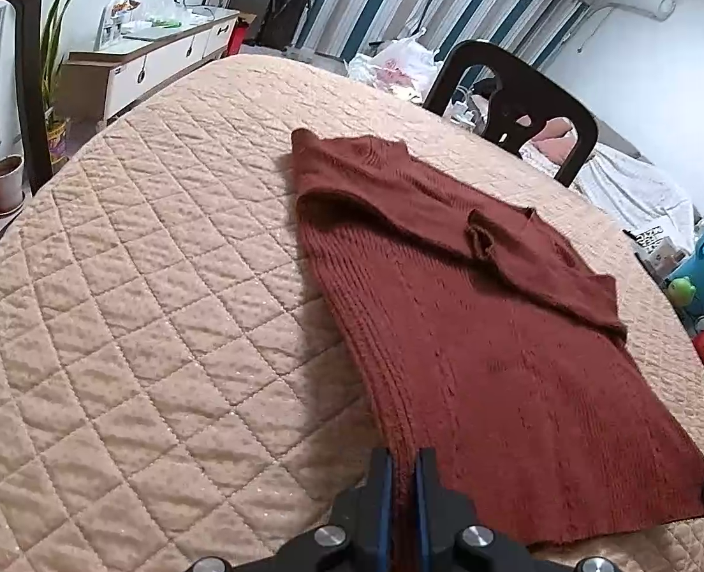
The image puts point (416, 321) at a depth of 0.226 meters.
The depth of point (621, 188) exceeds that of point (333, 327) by 1.835 meters.
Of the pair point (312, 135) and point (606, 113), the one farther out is point (606, 113).
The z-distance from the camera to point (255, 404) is 0.166 meters.
